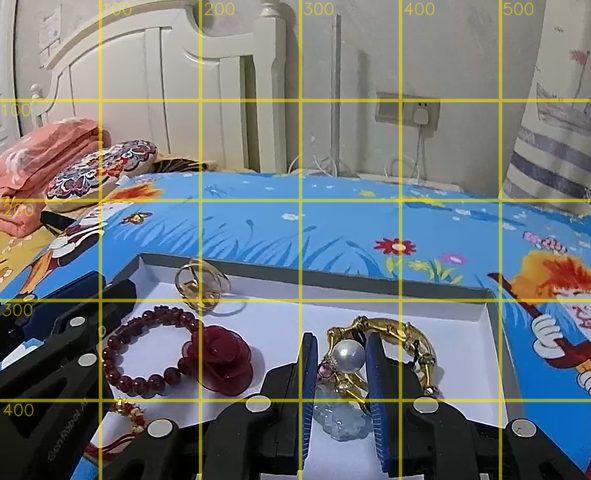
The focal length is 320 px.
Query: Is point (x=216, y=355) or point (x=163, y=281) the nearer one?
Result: point (x=216, y=355)
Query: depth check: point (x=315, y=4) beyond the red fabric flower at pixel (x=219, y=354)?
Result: yes
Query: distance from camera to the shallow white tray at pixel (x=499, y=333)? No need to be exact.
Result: 163 mm
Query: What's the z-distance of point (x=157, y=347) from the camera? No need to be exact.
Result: 208 mm
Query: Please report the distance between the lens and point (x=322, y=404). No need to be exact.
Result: 153 mm
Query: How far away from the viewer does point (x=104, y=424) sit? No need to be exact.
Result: 151 mm
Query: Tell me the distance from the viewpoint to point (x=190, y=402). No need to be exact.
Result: 170 mm
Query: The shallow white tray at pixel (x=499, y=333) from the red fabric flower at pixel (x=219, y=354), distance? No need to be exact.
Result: 173 mm
